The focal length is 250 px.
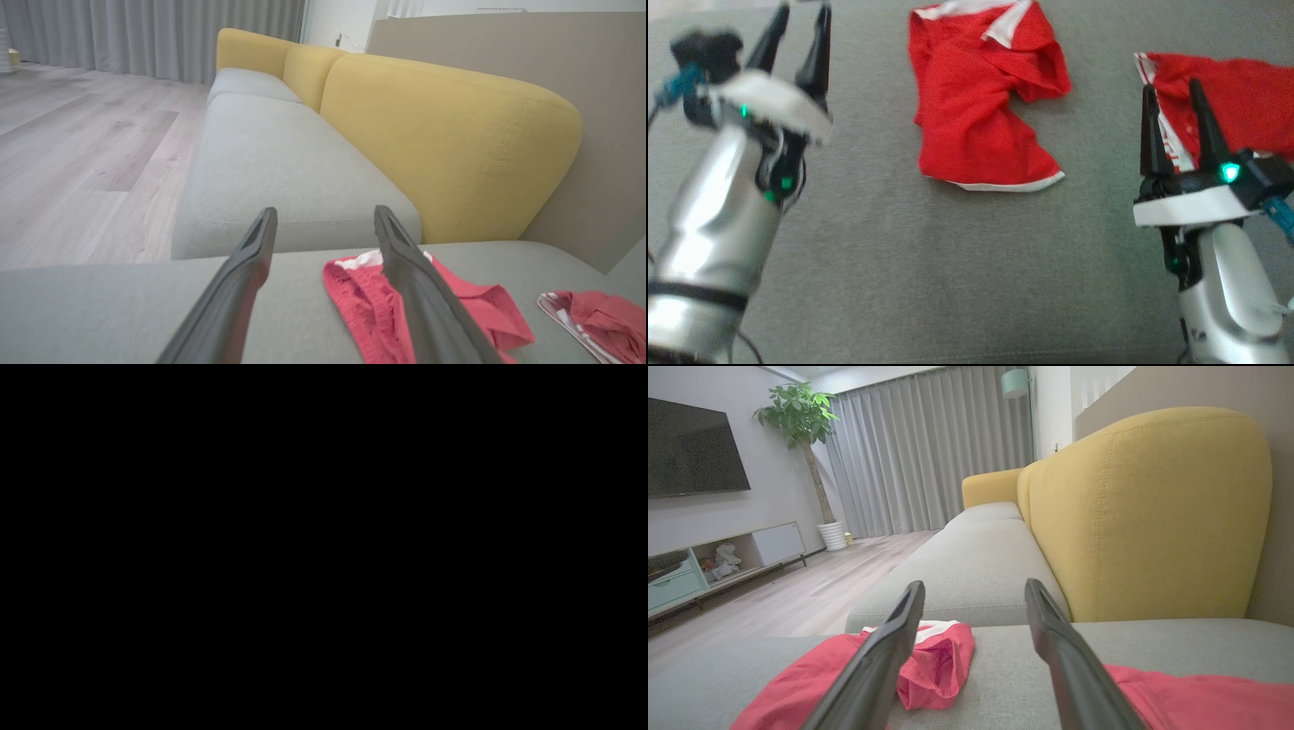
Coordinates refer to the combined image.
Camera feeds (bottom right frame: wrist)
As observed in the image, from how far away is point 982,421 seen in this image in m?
3.333

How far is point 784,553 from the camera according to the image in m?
2.395

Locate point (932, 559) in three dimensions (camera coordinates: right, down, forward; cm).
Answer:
(-13.3, -3.0, 84.6)

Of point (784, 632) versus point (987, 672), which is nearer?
point (987, 672)

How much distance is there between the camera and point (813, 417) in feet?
9.105

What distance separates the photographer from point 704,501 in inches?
80.20

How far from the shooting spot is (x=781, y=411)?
2623 millimetres

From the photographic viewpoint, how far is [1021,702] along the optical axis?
0.246 m

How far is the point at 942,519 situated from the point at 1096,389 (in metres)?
2.675

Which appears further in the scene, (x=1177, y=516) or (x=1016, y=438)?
(x=1016, y=438)

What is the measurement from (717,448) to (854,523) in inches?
77.48

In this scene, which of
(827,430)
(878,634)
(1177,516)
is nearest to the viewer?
(878,634)

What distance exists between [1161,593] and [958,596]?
40.0 cm

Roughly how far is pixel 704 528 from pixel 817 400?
188.3 cm

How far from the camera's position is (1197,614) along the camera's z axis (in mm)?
442

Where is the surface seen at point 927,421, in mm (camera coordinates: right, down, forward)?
(-600, -2008, 3404)

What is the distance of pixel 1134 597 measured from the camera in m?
0.450
